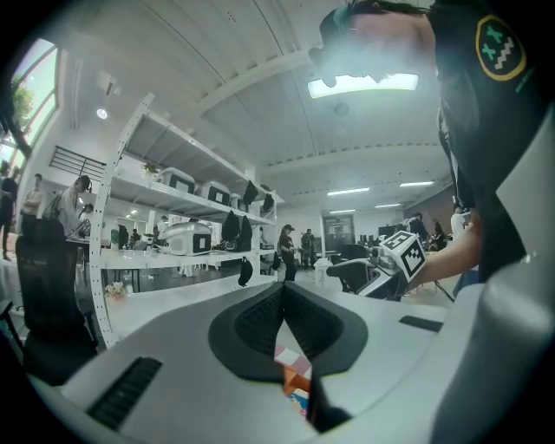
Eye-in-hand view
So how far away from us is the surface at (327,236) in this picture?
5.699 meters
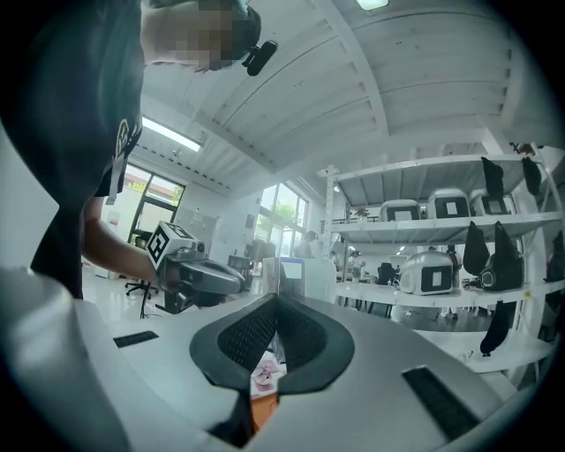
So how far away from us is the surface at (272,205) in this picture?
4.927 meters
